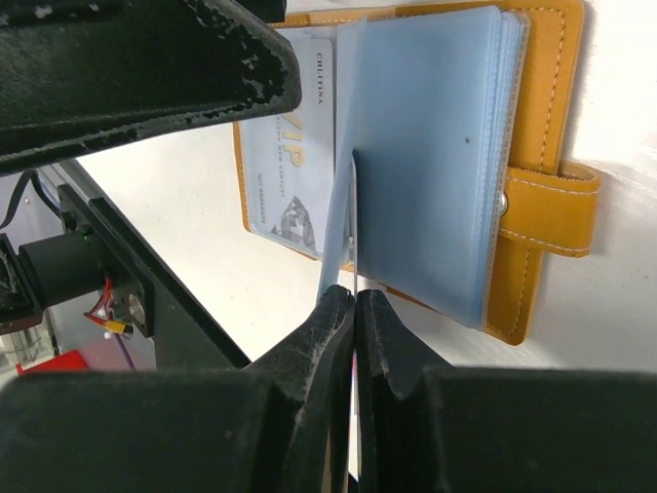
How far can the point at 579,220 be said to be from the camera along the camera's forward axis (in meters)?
0.12

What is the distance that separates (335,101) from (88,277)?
363mm

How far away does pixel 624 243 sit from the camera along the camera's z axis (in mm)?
117

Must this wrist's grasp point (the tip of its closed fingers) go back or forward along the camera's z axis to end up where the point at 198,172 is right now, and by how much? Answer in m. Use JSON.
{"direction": "forward", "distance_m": 0.129}

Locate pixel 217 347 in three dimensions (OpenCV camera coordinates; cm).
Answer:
(-8.4, 7.7, 34.3)

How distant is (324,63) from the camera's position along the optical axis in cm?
17.1

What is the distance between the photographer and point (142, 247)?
392mm

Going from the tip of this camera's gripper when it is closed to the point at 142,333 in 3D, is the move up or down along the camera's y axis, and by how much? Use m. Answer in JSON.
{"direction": "down", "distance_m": 0.066}

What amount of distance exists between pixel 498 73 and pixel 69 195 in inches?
18.34

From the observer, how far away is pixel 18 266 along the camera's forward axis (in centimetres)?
40.4

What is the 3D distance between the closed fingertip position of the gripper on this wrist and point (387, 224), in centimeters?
3.4

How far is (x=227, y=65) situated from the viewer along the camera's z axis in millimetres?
92

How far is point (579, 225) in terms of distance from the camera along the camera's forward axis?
116 millimetres

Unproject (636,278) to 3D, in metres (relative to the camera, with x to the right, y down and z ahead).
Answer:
(0.087, 0.009, 0.117)

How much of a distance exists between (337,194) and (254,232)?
3.28 inches

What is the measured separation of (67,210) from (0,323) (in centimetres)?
14.6

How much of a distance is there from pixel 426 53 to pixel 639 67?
5.9 centimetres

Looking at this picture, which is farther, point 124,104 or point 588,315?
point 588,315

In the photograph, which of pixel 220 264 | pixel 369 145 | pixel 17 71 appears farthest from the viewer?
pixel 220 264

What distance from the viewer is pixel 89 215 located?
0.44m

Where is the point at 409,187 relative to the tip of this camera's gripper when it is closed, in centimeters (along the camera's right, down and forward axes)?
(1.9, -3.8, 0.5)

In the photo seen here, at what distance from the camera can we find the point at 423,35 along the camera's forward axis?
5.28 inches

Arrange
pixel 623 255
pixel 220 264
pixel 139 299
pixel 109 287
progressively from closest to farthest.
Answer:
pixel 623 255 < pixel 220 264 < pixel 139 299 < pixel 109 287

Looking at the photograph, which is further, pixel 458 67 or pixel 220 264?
pixel 220 264

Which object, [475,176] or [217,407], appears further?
[475,176]

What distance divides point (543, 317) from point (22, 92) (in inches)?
5.86

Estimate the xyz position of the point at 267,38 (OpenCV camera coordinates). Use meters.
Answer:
(-0.012, -0.043, 0.091)
